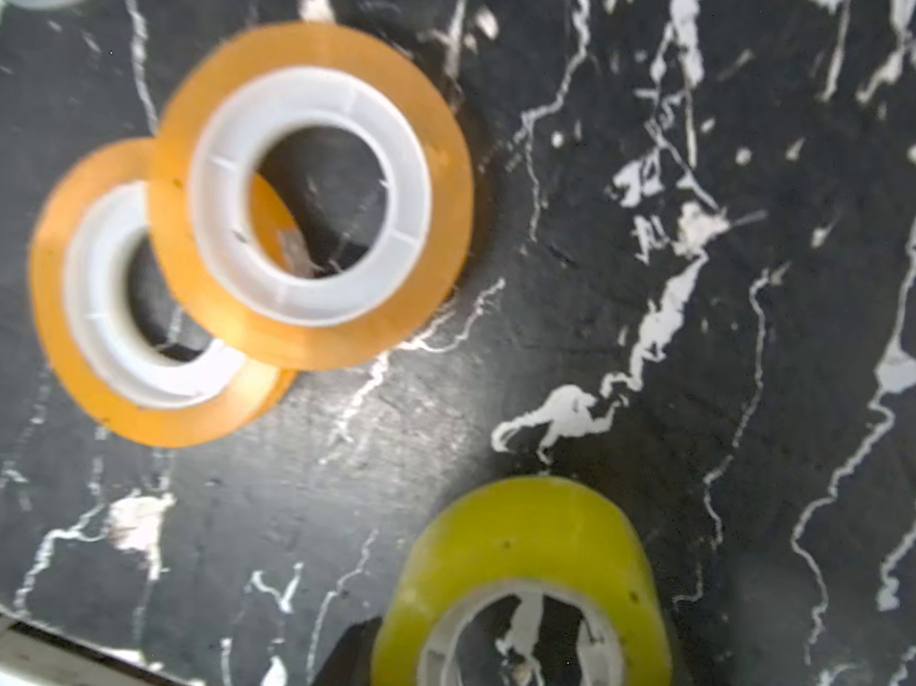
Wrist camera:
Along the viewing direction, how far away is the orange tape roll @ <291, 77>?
101 mm

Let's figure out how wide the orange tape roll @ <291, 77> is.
53 mm

